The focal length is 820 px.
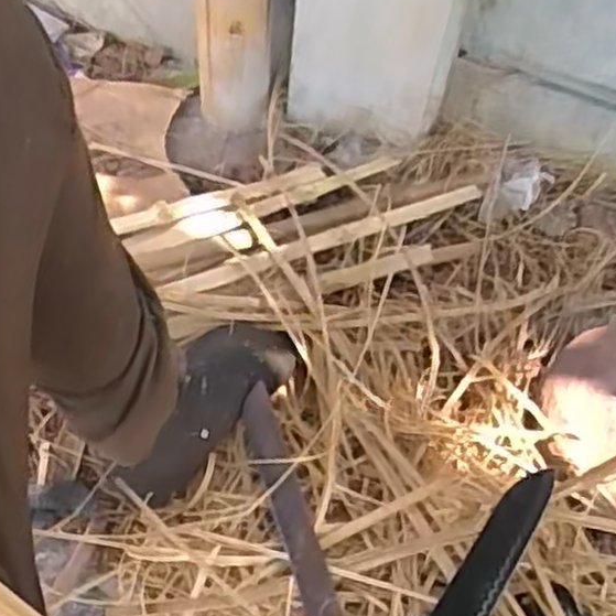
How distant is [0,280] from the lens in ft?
1.363

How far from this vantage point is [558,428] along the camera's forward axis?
759mm

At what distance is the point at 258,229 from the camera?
933mm

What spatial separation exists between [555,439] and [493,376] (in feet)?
0.275

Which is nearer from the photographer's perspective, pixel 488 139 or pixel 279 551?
pixel 279 551

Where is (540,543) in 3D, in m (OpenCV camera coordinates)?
(0.203, 0.207, 0.715)

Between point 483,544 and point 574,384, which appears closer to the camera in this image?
point 483,544

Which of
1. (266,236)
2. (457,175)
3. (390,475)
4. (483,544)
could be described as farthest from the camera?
(457,175)

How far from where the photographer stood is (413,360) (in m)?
0.838

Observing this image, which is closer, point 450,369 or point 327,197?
point 450,369

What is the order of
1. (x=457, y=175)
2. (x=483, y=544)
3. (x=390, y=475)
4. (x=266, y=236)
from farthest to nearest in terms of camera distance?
(x=457, y=175)
(x=266, y=236)
(x=390, y=475)
(x=483, y=544)

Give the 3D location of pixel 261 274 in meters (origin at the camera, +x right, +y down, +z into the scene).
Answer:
(-0.051, -0.033, 0.897)

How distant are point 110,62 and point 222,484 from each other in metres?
0.659

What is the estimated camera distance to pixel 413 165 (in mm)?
1027

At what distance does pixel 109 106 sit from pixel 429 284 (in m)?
0.478

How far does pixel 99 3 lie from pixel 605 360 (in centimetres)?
81.5

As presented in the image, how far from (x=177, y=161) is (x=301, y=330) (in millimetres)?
308

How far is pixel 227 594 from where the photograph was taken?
0.669 m

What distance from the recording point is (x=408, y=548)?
695mm

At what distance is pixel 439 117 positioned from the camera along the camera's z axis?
1.017m

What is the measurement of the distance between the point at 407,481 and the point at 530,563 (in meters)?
0.127

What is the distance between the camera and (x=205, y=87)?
3.481 ft

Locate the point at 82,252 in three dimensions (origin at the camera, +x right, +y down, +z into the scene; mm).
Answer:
(-162, -38, 590)
